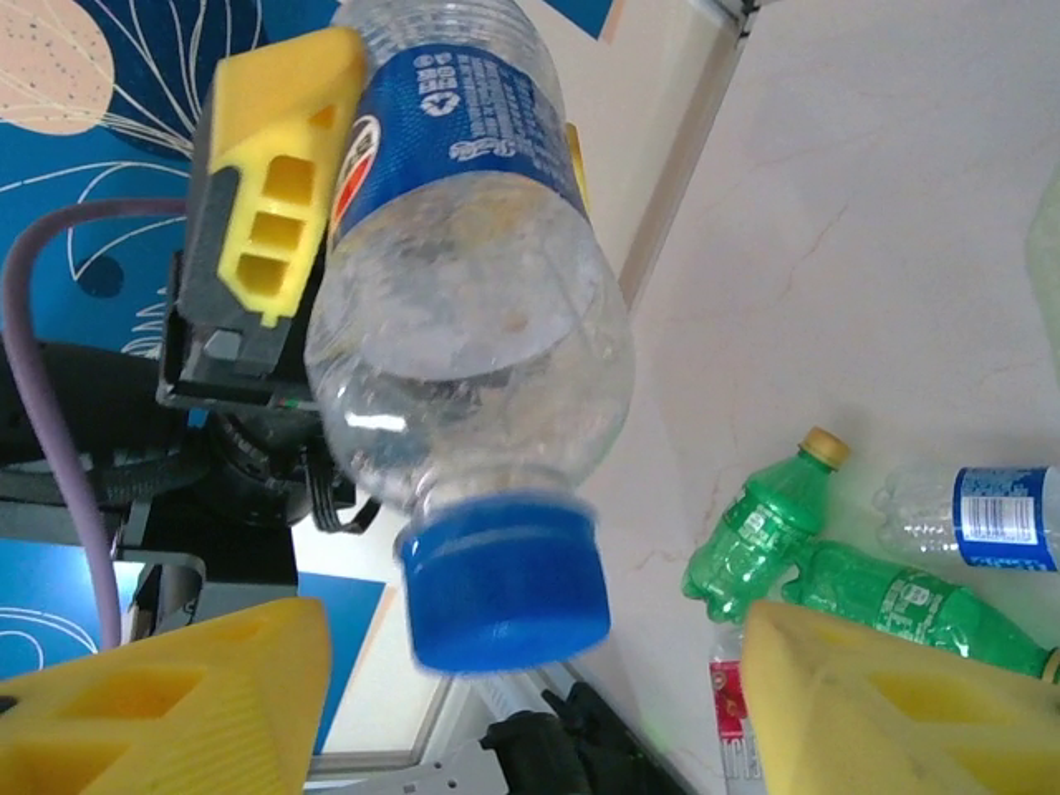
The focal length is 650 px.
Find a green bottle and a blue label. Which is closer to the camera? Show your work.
Green bottle: pixel (779, 512), depth: about 45.3 cm
Blue label: pixel (999, 522), depth: about 34.4 cm
Depths: 34.4 < 45.3
Closer to the camera: blue label
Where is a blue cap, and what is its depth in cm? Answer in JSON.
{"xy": [505, 587], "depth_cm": 8.2}
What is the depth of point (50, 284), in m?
0.524
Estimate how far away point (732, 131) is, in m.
0.678
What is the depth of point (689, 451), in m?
0.606
